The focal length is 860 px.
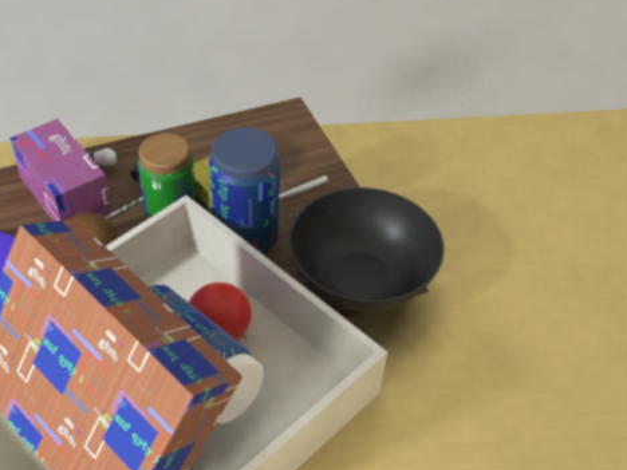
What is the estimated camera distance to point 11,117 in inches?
81.83

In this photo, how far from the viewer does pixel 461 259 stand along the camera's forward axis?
1.025 m

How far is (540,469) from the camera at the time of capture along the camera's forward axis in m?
0.844

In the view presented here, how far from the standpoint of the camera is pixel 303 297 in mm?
882

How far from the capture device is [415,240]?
99.9 cm

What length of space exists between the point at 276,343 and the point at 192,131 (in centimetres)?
37.0

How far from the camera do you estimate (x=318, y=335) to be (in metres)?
0.902

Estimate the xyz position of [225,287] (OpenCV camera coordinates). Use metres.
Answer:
(-0.091, 0.054, 0.885)

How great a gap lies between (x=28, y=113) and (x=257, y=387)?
1521 mm

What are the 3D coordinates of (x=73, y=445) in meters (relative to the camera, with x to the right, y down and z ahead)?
(-0.199, 0.174, 0.697)

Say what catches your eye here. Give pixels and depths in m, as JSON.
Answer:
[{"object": "bowl", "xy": [366, 248], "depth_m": 1.021}, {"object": "jar", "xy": [165, 172], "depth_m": 0.970}, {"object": "box", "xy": [60, 172], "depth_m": 0.995}]

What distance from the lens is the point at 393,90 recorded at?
2.219 meters

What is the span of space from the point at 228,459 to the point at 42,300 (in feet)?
0.827

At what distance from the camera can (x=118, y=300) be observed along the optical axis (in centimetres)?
68.0
